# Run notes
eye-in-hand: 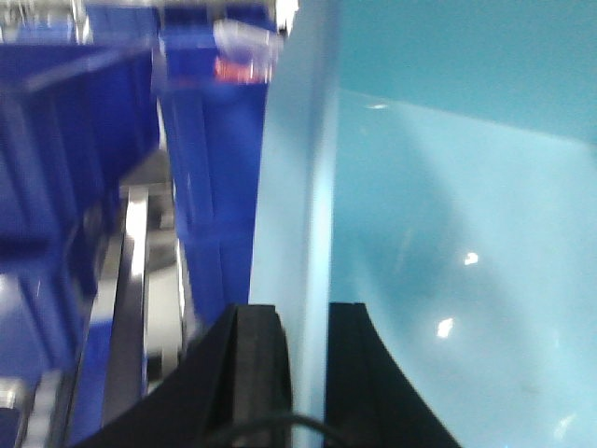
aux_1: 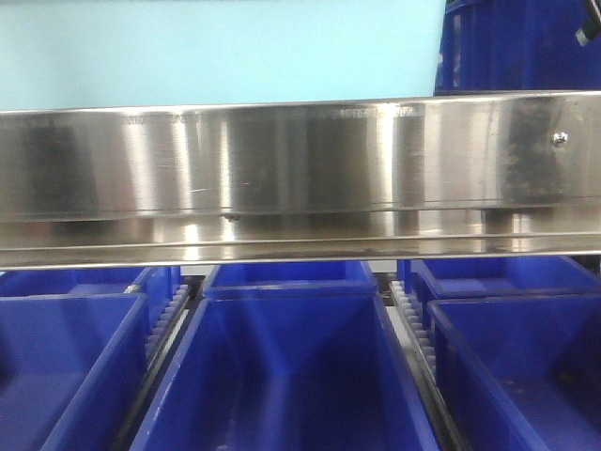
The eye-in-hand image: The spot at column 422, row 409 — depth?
About 0.077 metres
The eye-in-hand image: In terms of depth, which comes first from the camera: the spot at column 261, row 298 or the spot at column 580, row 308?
The spot at column 261, row 298
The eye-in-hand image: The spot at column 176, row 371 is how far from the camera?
About 0.088 metres
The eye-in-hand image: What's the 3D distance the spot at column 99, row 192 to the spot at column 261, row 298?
About 0.474 metres
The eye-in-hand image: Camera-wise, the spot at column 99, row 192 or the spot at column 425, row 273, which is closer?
The spot at column 425, row 273
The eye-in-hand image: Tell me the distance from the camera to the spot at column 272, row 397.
About 0.092 metres
